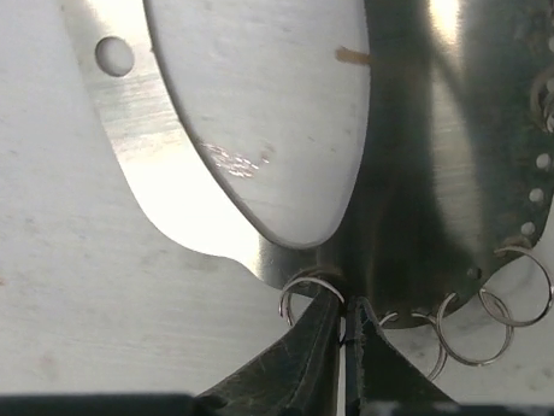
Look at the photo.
Question: I need to know: is the surface at (9, 367) over 0.38 m from the camera?
Answer: nope

Question: I need to know: is the surface at (257, 273) over 0.27 m from the camera?
Answer: nope

Question: I need to know: is the surface at (5, 289) over 0.3 m from the camera?
Answer: nope

Question: I need to know: is the surface at (510, 230) over 0.2 m from the camera?
Answer: nope

Question: I need to know: is the surface at (236, 270) over 0.27 m from the camera?
Answer: nope

Question: I need to know: is the surface at (308, 288) over 0.11 m from the camera?
Answer: yep

